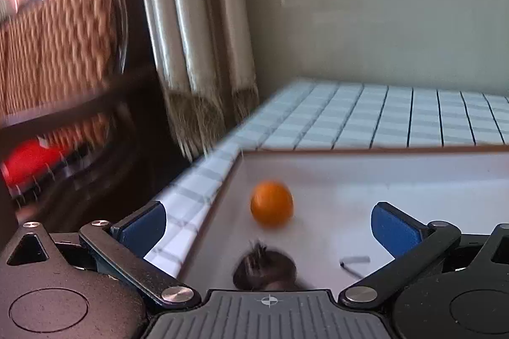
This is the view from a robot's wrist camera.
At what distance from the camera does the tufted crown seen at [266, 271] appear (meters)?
The depth is 0.195 meters.
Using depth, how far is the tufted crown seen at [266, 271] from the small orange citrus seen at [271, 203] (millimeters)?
They're about 67 millimeters apart.
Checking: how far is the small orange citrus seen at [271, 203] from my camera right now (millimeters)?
The camera is 252 millimeters from the small orange citrus seen at [271, 203].
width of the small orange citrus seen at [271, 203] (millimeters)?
It measures about 37 millimeters.
